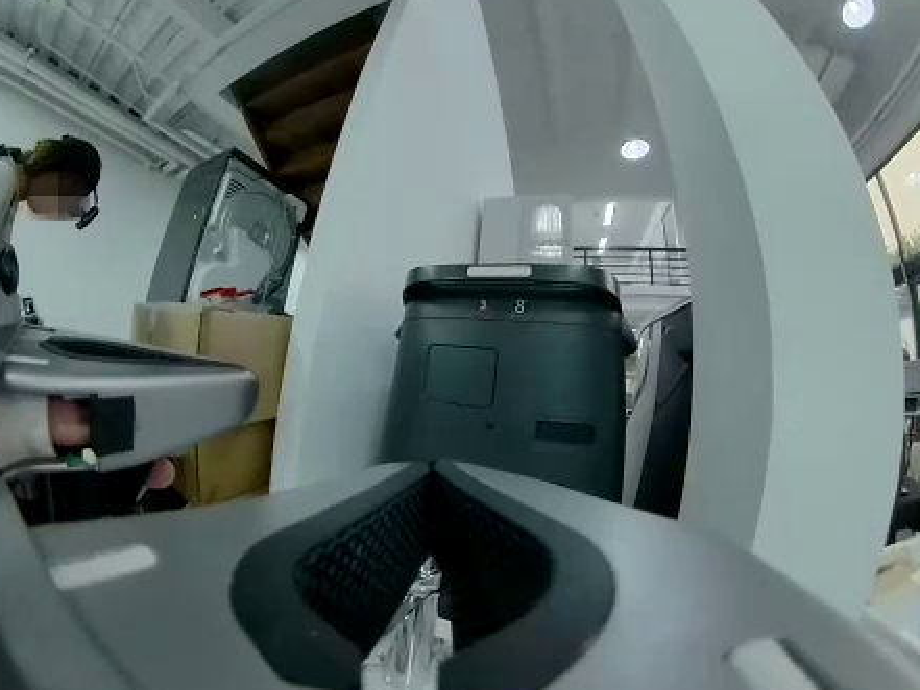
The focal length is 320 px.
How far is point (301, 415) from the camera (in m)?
0.680
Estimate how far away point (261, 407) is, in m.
0.674
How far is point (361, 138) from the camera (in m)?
0.831
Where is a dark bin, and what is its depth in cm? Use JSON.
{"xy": [512, 355], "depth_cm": 61.9}
